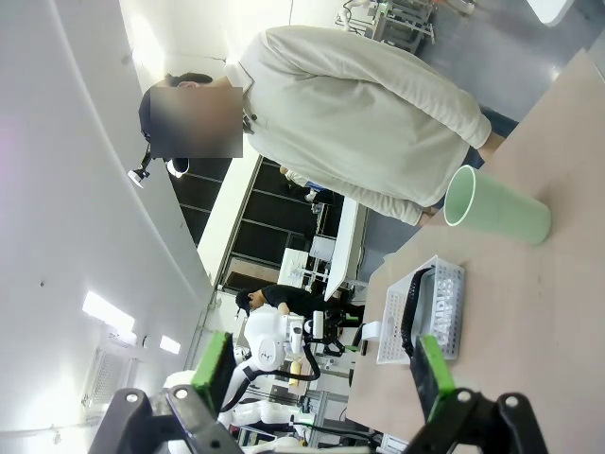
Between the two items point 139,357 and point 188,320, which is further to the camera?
point 188,320

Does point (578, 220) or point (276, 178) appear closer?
point (578, 220)

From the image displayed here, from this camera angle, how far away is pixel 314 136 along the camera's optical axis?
0.825m

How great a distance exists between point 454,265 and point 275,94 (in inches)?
22.23

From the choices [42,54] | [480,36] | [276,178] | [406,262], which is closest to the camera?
[406,262]

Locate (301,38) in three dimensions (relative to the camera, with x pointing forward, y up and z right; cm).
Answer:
(69.1, 44.2, -0.4)

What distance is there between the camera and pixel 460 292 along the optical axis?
2.083 feet

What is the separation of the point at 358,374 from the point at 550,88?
1098mm

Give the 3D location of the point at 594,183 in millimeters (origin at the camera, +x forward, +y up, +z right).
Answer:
(332, 67, 385)

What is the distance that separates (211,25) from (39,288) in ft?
11.419

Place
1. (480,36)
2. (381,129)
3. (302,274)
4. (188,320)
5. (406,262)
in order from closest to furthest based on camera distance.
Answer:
(381,129) → (406,262) → (480,36) → (188,320) → (302,274)

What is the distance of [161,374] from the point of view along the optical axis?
3820 mm

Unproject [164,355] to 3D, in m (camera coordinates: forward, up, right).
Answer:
(3.893, -1.529, -1.737)

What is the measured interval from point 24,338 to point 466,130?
90.49 inches

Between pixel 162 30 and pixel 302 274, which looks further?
pixel 302 274

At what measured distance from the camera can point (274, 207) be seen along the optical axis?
5.880m

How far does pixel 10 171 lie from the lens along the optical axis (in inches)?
48.64

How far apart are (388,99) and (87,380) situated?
2819 millimetres

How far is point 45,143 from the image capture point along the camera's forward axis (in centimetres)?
144.6

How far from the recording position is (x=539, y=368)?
36.2 centimetres

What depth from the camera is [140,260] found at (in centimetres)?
292.7

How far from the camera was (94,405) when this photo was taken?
88.72 inches

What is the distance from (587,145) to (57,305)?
8.250 feet
